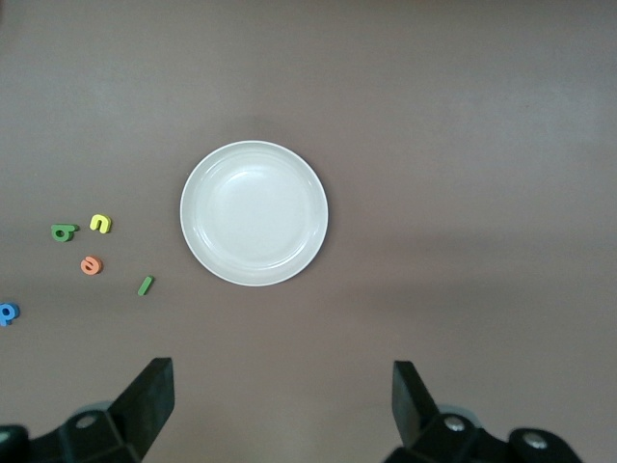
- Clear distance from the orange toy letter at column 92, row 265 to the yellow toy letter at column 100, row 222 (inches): 1.5 inches
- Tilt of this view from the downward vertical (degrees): 11°
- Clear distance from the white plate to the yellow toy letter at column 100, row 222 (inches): 4.1 inches
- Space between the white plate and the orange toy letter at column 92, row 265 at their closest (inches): 5.2 inches
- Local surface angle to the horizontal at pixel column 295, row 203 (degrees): 5°
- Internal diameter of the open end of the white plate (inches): 7.4 inches
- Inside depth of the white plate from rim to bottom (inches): 0.8 inches
